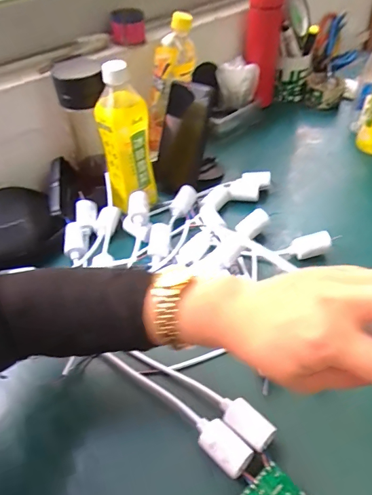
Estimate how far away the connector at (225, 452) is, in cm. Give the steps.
Endpoints: (198, 421), (245, 469)
True size ≈ 6.0 cm
Size in the image = √((245 - 198)² + (469 - 421)²) = 67 px
Focal length ≈ 380 px
Distance = focal length · true size / size in the image = 380 · 6.0 / 67 = 34.0 cm
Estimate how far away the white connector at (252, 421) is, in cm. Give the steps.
Endpoints: (223, 400), (270, 442)
True size ≈ 5.9 cm
Size in the image = √((270 - 223)² + (442 - 400)²) = 63 px
Distance = focal length · true size / size in the image = 380 · 5.9 / 63 = 35.6 cm
